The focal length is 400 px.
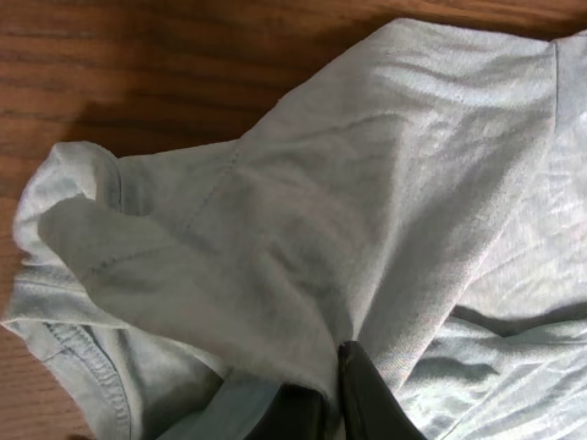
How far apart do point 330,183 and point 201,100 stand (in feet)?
0.207

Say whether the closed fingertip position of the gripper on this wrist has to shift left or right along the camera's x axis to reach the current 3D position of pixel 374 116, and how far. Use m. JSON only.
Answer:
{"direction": "right", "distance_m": 0.027}

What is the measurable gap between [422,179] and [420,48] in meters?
0.059

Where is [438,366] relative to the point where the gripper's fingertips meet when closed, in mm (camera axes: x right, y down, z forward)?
(65, 40, 100)

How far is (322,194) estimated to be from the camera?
16.5cm

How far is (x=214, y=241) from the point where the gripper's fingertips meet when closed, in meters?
0.076

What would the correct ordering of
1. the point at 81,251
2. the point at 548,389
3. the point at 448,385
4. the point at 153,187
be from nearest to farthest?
the point at 81,251
the point at 153,187
the point at 448,385
the point at 548,389

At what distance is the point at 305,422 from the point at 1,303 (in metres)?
0.156

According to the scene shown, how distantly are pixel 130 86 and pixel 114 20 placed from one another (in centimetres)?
2.4

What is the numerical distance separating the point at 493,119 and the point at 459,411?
0.151 meters

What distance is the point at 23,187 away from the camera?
0.160 metres

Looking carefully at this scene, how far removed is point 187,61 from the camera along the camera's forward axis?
163 millimetres

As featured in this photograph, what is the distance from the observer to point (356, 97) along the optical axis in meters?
0.172

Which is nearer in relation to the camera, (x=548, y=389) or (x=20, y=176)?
(x=20, y=176)

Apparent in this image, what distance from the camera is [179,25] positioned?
16.1 cm

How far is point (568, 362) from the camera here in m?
0.217

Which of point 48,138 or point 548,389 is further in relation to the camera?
point 548,389

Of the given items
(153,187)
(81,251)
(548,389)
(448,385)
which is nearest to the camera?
(81,251)

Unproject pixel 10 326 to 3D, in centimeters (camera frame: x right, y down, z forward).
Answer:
(-10.4, 4.0, 15.8)

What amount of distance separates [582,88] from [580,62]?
1.4 cm

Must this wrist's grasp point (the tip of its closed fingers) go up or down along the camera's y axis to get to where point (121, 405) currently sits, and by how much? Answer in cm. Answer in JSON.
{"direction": "down", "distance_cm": 3.8}

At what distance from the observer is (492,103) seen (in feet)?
0.604

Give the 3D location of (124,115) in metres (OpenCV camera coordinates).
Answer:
(-0.066, -0.041, 0.162)

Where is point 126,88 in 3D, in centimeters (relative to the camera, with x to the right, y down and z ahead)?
(-6.4, -5.1, 16.1)

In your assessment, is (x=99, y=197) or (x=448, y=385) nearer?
(x=99, y=197)

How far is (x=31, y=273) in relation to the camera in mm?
155

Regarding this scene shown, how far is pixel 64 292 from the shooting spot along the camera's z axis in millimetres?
153
